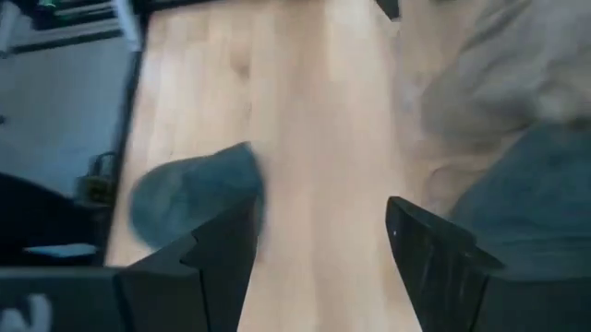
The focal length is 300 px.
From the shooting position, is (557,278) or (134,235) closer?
(557,278)

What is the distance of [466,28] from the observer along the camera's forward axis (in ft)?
1.692

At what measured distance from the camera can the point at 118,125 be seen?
56.8 cm

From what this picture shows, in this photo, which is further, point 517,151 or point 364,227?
point 364,227

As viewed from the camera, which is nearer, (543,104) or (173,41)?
(543,104)

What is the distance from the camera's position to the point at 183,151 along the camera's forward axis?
0.529 m

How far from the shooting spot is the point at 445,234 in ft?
0.246

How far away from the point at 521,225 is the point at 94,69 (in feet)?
2.633

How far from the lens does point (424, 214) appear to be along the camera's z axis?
8.8 centimetres

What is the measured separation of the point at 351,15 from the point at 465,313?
23.73 inches

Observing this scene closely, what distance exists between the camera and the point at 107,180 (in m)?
0.506

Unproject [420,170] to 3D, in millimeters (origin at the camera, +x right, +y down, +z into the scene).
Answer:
(187, 6, 446)

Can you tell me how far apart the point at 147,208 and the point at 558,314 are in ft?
1.596

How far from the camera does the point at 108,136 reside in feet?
1.915

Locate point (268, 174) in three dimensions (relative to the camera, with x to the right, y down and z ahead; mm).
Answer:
(-43, 14, 486)

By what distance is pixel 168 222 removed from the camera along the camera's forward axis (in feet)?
1.447

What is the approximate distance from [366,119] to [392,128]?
45 mm

